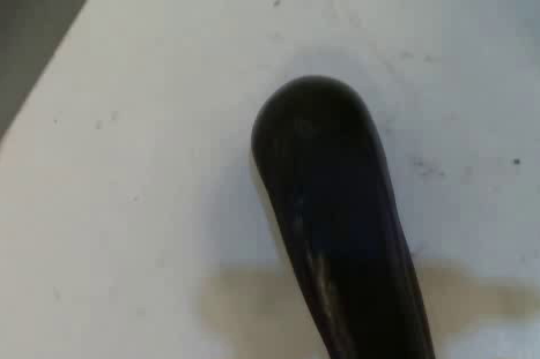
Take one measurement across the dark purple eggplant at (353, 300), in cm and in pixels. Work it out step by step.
True size: about 3.4 cm
Edges: (313, 313), (416, 280)
Size in pixels = sqrt((416 - 313)^2 + (313 - 280)^2) = 108 px
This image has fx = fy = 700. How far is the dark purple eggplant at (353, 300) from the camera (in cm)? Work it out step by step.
Depth = focal length * true size / size in pixels = 700 * 3.4 / 108 = 22.0 cm
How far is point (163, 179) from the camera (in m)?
0.27
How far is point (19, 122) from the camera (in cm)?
29.2
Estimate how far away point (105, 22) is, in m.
0.29
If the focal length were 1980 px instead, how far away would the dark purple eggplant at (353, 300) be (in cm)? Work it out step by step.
Depth = focal length * true size / size in pixels = 1980 * 3.4 / 108 = 62.3 cm
